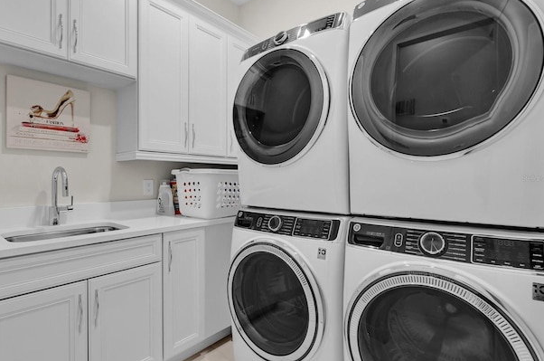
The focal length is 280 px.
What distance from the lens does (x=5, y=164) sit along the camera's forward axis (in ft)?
5.23

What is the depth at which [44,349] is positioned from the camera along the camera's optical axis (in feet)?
4.08

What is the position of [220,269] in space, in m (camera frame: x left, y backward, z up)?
(0.37, -2.04, -0.63)

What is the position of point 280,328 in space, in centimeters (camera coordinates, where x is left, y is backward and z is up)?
(-4, -141, -73)

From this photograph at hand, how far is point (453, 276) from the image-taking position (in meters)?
0.90

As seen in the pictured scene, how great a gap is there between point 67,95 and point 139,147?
0.55 m

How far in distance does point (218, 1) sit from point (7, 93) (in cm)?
221

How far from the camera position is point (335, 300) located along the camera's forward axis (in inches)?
47.0

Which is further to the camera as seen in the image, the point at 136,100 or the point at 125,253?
the point at 136,100

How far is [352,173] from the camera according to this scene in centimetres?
120

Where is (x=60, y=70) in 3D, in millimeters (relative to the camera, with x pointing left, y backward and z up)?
(1291, -1701, 672)

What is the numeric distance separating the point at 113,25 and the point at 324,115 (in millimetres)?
1493

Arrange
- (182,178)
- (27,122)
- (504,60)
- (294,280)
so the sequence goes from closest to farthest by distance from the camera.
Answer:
1. (504,60)
2. (294,280)
3. (27,122)
4. (182,178)

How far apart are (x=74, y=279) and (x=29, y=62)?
1.24 meters

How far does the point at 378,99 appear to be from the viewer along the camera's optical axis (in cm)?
111

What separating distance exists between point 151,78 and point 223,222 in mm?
1124

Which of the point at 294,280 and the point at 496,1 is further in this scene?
the point at 294,280

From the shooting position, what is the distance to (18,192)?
64.3 inches

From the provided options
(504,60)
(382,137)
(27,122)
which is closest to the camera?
(504,60)

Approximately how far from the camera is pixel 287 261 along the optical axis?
1.32m

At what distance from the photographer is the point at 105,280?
1.43 metres

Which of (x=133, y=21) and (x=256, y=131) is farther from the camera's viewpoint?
(x=133, y=21)

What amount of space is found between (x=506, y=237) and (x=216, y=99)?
2126 millimetres
